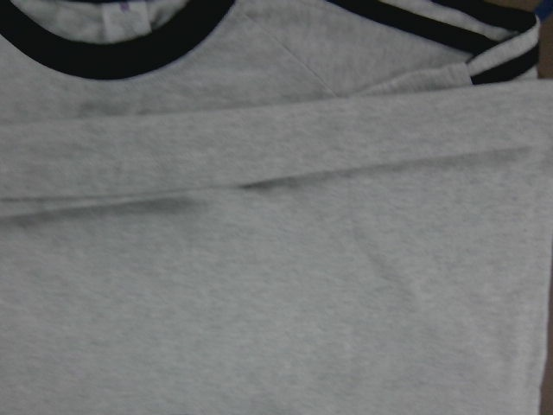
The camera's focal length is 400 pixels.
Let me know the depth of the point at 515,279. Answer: ~29.5 centimetres
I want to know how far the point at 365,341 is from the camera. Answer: ~29.7 centimetres
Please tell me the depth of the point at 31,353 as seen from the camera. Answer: ~27.9 centimetres
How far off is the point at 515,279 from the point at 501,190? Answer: ~6.9 centimetres
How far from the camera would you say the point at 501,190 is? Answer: ~28.1 centimetres
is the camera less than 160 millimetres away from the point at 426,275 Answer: no
